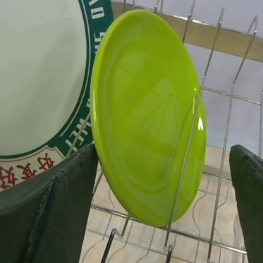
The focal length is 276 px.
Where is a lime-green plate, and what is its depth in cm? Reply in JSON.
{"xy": [148, 113], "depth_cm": 19.7}
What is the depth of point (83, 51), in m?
0.240
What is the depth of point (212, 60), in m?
0.478
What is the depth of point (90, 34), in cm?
24.3
